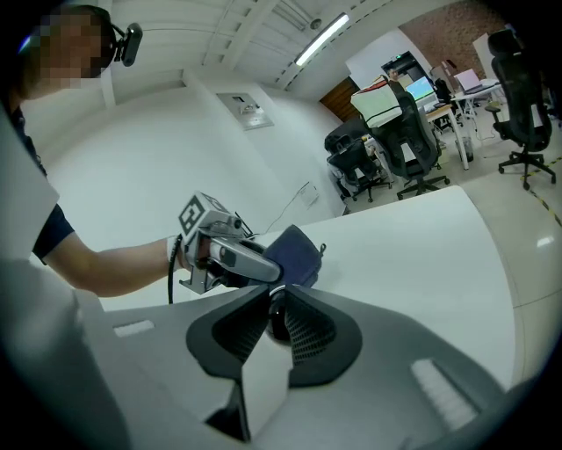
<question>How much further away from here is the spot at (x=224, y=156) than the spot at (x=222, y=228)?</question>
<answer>952 mm.</answer>
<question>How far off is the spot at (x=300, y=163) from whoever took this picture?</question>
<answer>1456 mm.</answer>
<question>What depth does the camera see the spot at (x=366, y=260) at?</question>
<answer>215 mm.</answer>
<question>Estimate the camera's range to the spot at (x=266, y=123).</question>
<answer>1282 mm.</answer>
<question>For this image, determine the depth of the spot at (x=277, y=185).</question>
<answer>1187 mm.</answer>
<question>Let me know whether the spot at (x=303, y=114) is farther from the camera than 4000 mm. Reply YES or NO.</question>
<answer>NO.</answer>
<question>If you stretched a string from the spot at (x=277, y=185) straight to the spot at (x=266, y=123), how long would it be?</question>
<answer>769 mm.</answer>
